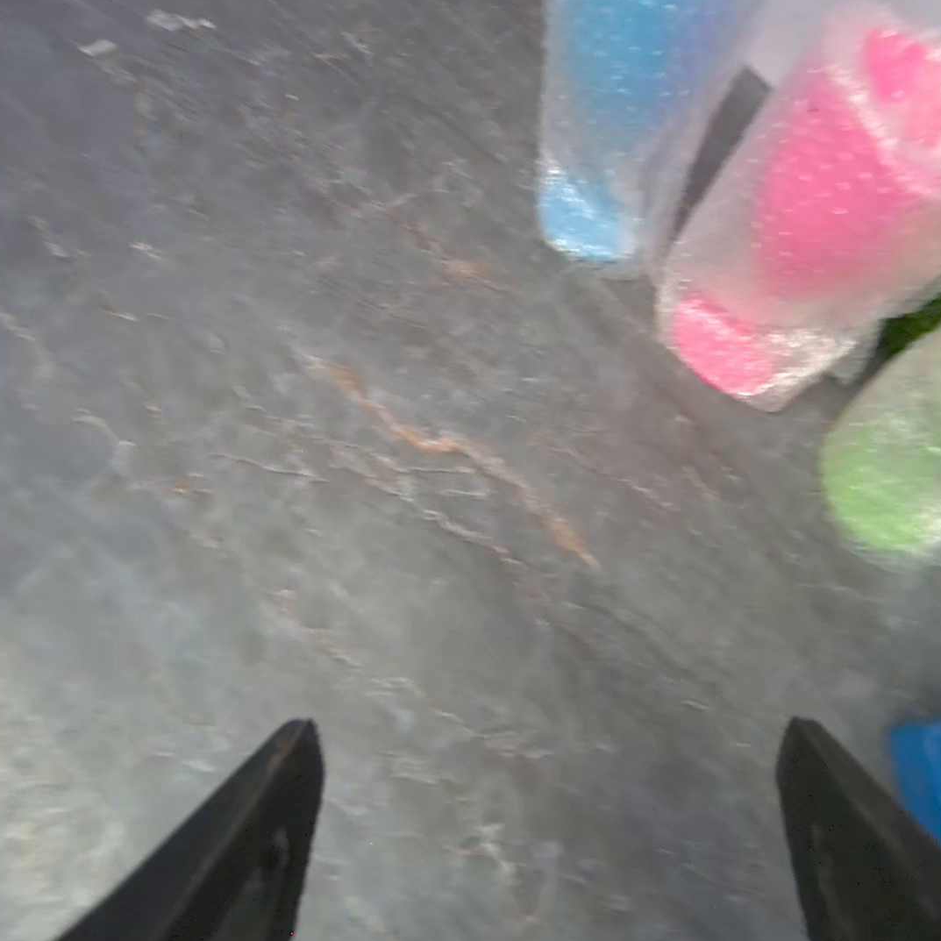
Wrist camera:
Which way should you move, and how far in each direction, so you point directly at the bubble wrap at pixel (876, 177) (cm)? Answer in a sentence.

Translate 12.2cm right and 6.6cm up.

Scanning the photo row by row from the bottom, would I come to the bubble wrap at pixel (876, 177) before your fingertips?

No.

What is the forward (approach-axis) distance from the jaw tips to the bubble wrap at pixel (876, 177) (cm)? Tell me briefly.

Estimated 17.5cm.

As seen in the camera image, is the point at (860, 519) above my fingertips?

Yes.

